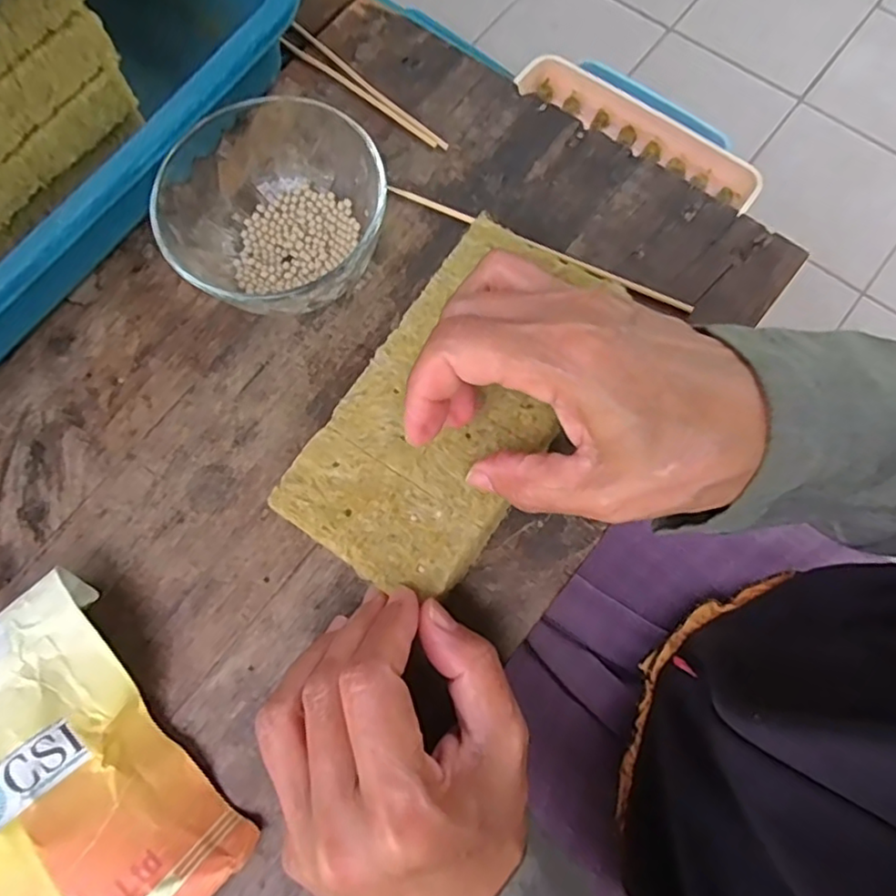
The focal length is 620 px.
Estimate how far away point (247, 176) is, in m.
0.24
